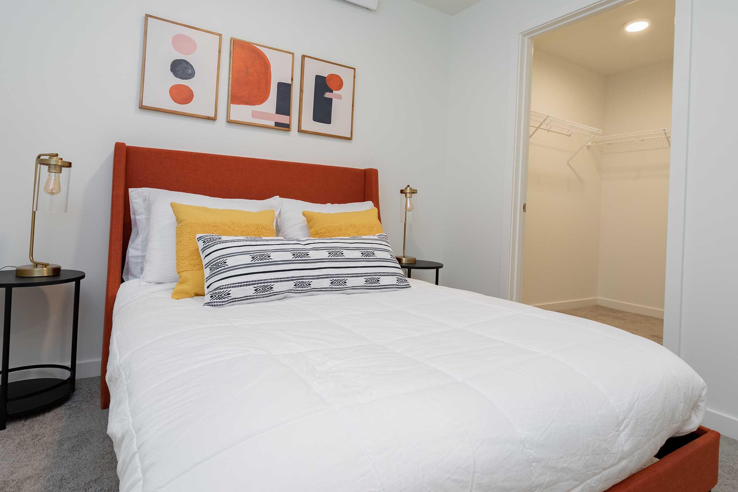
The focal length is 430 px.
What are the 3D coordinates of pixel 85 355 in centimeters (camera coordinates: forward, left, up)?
(229, 151, -59)

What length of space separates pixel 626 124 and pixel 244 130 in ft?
13.4

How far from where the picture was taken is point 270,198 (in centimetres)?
251

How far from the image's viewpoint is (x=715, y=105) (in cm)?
198

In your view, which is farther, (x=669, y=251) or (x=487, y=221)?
(x=487, y=221)

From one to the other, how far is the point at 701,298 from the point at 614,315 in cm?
254

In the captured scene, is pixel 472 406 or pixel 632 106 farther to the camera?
pixel 632 106

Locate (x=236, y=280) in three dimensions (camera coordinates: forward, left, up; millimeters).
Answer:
(1630, 505, -132)

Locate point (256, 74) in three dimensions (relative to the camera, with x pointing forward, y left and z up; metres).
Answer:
(2.62, 0.69, 1.05)

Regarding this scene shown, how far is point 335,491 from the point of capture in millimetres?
613

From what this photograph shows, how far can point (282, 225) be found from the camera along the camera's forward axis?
7.61ft

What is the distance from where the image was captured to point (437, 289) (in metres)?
2.11

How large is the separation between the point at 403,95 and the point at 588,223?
276 centimetres

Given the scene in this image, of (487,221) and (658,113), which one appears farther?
(658,113)

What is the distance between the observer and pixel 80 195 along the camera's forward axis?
2227mm

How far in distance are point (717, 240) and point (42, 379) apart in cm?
329

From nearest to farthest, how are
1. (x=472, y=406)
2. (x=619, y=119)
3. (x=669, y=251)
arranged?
1. (x=472, y=406)
2. (x=669, y=251)
3. (x=619, y=119)

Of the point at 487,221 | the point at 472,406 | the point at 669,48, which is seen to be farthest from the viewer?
the point at 669,48

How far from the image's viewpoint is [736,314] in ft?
6.30

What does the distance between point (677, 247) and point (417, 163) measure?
1813 mm

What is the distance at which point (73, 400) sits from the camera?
2.00 m

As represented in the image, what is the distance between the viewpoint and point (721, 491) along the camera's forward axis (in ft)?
4.83

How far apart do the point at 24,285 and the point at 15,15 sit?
4.38ft
